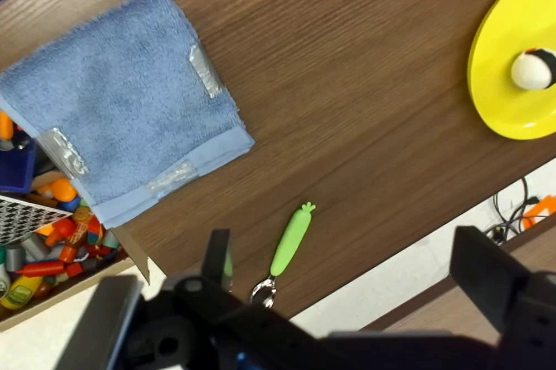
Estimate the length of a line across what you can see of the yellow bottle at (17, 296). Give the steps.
Actual size ≈ 9.9 cm
Endpoints: (9, 309), (31, 277)
Apparent size = √((31 - 9)² + (309 - 277)²) = 39 px
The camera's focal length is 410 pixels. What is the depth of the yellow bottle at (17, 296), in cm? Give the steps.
Depth = focal length × actual size / apparent size = 410 × 9.9 / 39 = 104.1 cm
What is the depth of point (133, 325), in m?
0.10
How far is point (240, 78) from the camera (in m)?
0.39
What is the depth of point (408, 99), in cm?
43.4
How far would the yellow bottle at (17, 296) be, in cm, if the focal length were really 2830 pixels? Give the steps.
Depth = focal length × actual size / apparent size = 2830 × 9.9 / 39 = 718.4 cm
